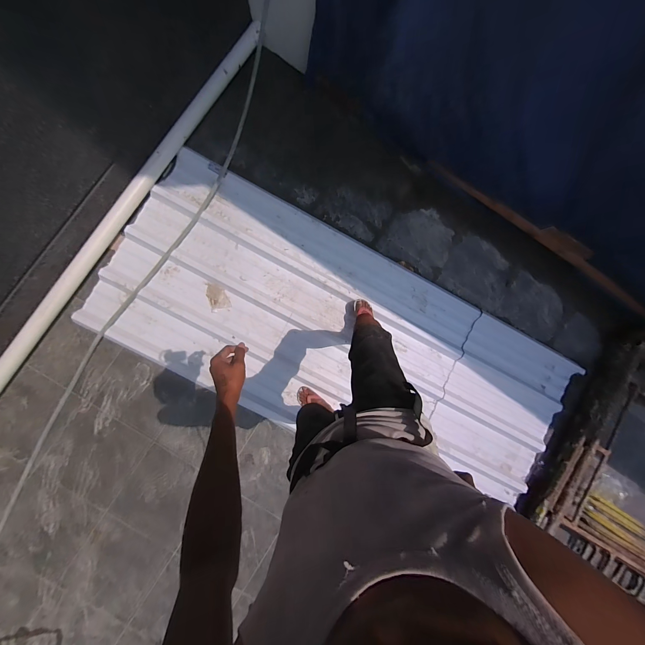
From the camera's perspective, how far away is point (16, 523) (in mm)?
1235

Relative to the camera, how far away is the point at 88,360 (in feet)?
4.308

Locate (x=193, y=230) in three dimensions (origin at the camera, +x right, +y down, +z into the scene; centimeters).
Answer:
(-66.0, -46.9, 140.5)

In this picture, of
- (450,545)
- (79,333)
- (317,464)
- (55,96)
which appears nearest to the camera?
(450,545)

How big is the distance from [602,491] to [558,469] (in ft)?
1.127

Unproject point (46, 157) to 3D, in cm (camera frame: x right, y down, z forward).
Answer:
(-101.1, -60.3, 100.9)

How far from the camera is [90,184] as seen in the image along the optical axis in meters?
1.183

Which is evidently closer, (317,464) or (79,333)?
(317,464)

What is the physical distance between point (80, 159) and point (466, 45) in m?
1.571

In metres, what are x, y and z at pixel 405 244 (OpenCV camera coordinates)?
(0.451, -0.421, 1.493)

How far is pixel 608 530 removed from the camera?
149.5 centimetres

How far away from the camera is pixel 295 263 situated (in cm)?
143.1

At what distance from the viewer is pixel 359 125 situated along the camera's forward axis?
140.2 cm

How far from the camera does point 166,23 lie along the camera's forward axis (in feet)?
3.442

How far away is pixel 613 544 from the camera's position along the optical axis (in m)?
1.472

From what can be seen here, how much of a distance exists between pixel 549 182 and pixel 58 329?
2.487 metres

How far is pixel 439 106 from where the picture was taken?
122.1cm

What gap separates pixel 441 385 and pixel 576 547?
112.6 centimetres

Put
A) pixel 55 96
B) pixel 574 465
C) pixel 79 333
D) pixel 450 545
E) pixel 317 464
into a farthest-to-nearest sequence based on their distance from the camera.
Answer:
pixel 574 465 → pixel 79 333 → pixel 55 96 → pixel 317 464 → pixel 450 545

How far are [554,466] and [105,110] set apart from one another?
2.646 metres

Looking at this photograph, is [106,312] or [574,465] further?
[574,465]

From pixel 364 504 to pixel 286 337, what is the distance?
1167 mm

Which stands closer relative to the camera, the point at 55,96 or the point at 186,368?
the point at 55,96
